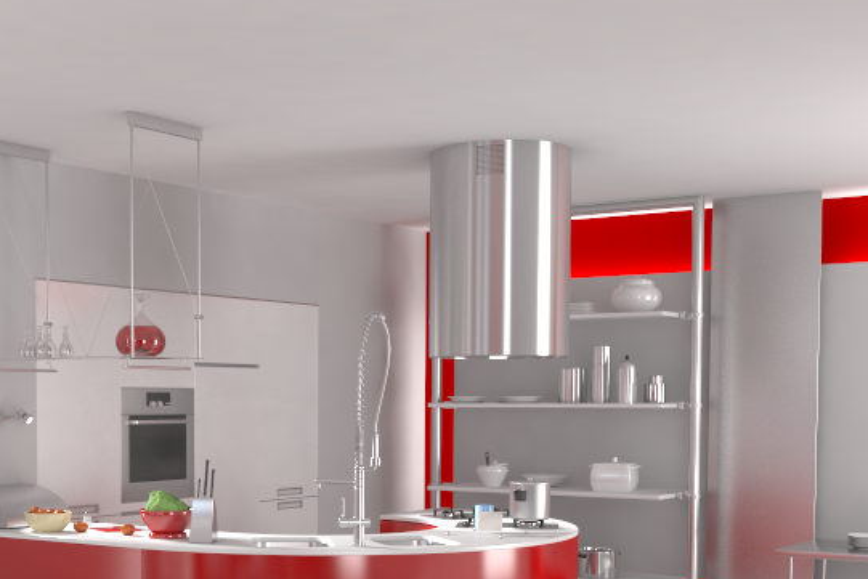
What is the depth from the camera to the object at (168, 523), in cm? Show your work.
Edges: (141, 517), (191, 518)
True size parallel to the image plane ~ 20.9 cm
Apparent size = sqrt((191 - 141)**2 + (518 - 517)**2) = 50 px
Focal length ~ 1420 px
Depth = focal length * true size / apparent size = 1420 * 20.9 / 50 = 593.6 cm
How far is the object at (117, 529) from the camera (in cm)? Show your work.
Edges: (89, 526), (145, 530)
True size parallel to the image plane ~ 24.9 cm
Apparent size = sqrt((145 - 89)**2 + (530 - 526)**2) = 56 px
Depth = focal length * true size / apparent size = 1420 * 24.9 / 56 = 631.4 cm
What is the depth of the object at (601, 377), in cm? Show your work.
Edges: (601, 344), (600, 403)
True size parallel to the image plane ~ 33.7 cm
Apparent size = sqrt((601 - 600)**2 + (403 - 344)**2) = 59 px
Depth = focal length * true size / apparent size = 1420 * 33.7 / 59 = 811.1 cm
